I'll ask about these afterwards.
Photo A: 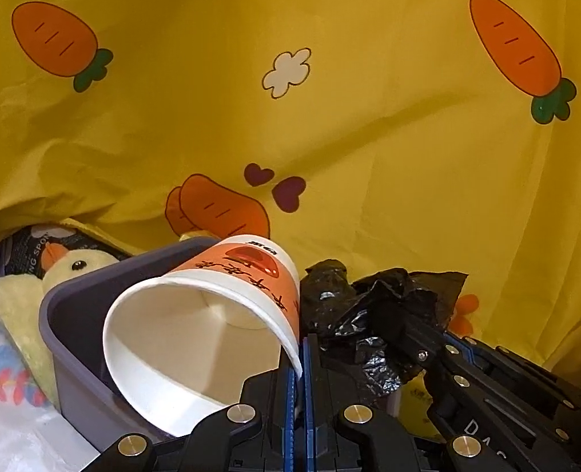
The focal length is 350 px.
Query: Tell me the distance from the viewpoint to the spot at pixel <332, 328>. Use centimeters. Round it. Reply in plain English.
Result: Roughly 16 centimeters.
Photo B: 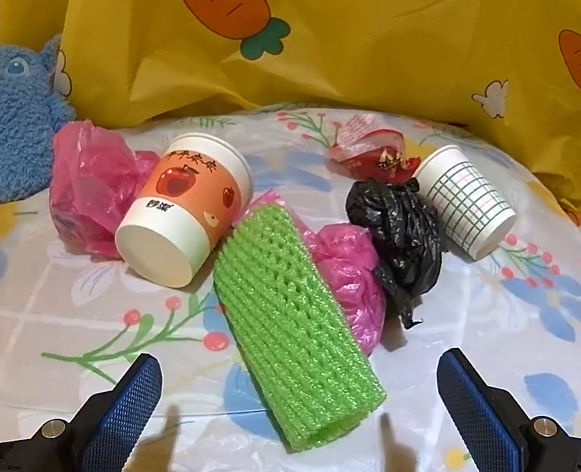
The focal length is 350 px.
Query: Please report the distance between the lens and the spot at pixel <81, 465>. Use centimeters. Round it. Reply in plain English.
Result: Depth: 6 centimeters.
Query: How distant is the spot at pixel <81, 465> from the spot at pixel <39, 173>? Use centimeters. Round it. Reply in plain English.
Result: About 30 centimeters apart.
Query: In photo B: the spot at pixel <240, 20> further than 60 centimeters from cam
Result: No
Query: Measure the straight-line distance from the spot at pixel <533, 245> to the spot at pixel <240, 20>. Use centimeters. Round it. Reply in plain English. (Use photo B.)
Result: Around 41 centimeters, point to point.
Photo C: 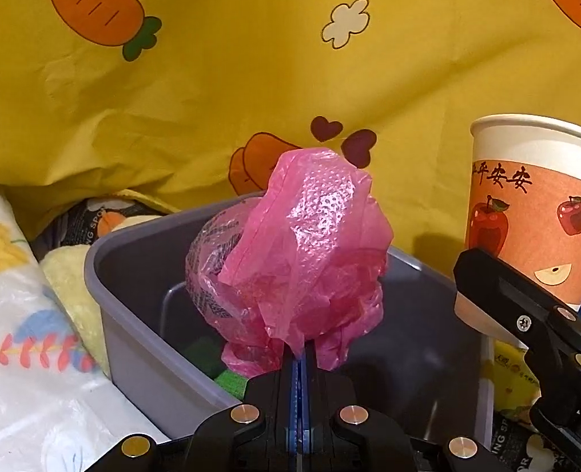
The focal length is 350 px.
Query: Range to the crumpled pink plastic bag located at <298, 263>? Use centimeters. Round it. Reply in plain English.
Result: It's roughly 9 centimeters from the lens.
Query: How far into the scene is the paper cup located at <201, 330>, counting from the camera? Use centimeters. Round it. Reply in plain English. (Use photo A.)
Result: Somewhere near 15 centimeters.
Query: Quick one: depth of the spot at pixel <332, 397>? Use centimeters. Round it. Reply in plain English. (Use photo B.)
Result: Approximately 12 centimeters.
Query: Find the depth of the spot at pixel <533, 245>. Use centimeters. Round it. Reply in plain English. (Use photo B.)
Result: Depth: 27 centimeters.
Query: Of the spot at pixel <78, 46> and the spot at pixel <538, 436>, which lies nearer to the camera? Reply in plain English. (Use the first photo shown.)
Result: Looks like the spot at pixel <538, 436>.
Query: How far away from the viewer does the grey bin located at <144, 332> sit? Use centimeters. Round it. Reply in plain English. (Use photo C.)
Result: Around 13 centimeters.
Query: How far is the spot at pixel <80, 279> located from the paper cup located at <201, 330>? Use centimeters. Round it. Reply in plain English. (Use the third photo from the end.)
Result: The distance is about 12 centimeters.
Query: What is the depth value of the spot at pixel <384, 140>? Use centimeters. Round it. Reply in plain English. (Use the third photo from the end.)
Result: Maybe 38 centimeters.
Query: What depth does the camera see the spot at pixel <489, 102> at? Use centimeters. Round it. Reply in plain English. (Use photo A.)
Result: About 32 centimeters from the camera.
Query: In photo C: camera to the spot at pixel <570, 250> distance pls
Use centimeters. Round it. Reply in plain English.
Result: Somewhere near 9 centimeters.
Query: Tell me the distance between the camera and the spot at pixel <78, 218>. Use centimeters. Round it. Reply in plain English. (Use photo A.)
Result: It's roughly 46 centimeters from the lens.
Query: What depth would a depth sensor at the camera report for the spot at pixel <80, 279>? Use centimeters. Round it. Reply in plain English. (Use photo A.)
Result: It's about 20 centimeters away.
